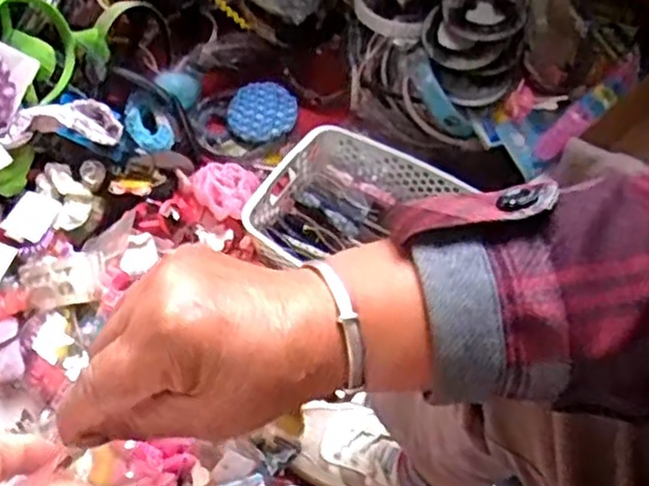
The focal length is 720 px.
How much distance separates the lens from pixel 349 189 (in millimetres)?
933

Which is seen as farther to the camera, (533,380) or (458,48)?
(458,48)

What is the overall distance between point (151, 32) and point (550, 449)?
0.860 meters

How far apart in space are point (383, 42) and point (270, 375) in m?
0.770

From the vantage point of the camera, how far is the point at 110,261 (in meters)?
0.796

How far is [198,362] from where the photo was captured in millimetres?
257

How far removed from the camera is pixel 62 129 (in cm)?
82.3

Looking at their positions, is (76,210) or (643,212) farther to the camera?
(76,210)

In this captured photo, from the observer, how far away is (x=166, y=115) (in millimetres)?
966

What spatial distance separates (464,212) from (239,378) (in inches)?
4.65

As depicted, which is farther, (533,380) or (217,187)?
(217,187)

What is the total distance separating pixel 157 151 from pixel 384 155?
28.9cm

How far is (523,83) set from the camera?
0.903 m

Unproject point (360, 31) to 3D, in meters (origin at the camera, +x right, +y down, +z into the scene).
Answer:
(0.046, -0.279, 0.962)

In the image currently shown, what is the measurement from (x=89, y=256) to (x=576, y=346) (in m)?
0.614

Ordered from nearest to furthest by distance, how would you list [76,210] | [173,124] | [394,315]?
[394,315]
[76,210]
[173,124]

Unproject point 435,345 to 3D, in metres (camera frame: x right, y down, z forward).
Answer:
(0.043, 0.041, 0.291)

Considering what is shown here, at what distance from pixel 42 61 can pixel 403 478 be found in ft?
2.029

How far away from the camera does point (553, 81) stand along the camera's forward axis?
37.10 inches

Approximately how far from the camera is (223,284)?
0.278 m

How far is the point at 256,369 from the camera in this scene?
0.263 m

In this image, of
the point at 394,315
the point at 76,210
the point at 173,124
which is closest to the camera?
the point at 394,315

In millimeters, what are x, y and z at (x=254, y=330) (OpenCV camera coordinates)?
(-26, 33, 267)
